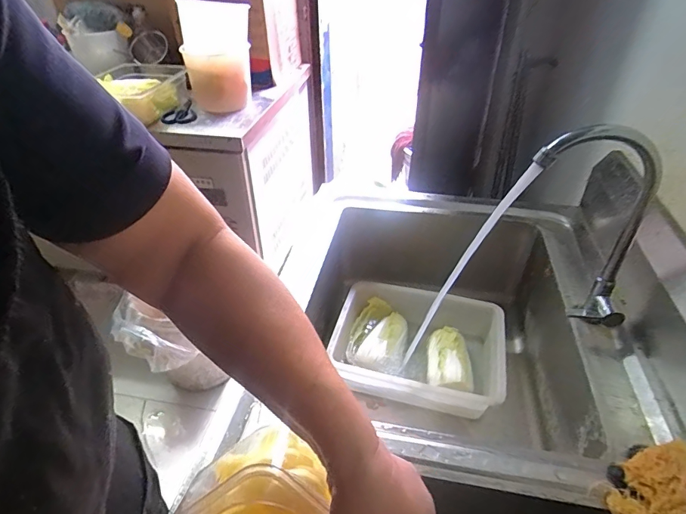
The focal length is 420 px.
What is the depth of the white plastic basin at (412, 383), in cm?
85.0
